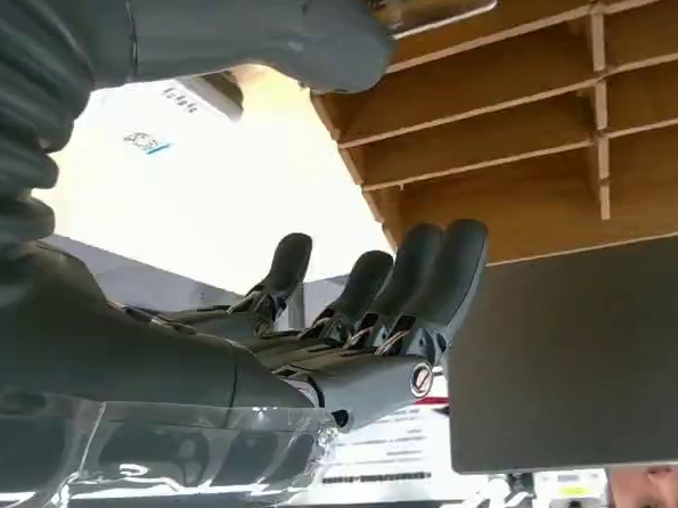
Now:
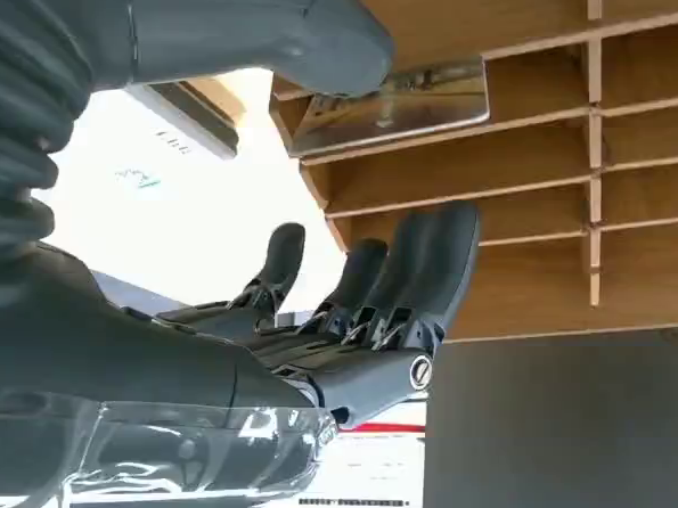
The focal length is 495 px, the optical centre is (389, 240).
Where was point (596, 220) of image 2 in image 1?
[603, 127]
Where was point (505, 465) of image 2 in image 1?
[528, 390]
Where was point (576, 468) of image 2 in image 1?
[597, 388]
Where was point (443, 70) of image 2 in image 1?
out of view
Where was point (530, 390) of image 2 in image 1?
[547, 319]
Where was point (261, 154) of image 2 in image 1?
[266, 111]
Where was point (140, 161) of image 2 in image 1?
[149, 123]
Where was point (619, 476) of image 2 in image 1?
[640, 391]
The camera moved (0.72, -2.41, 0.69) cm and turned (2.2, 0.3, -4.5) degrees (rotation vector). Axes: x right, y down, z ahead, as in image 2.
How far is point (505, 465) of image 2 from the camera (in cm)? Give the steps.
Same point in image 1: (528, 390)
Lens distortion: small
Corrected for the turn = (528, 390) rotated by (-2.2, -0.3, 4.5) degrees = (514, 421)
Disparity in y = 421 - 465 = -44 px
Pixels from centre = 421 - 240 = 181 px
Depth = (focal length * move down - pixels from centre * move ahead) / disparity = (495 * (-2.41) - 181 * 0.69) / (-44) = (-1192.95 - 124.89) / (-44) = -1317.84 / (-44) = 30.0 cm
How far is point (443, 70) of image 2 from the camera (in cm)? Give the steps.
Same point in image 1: out of view, so can't triangulate
Estimated depth ≈ 14.5 cm
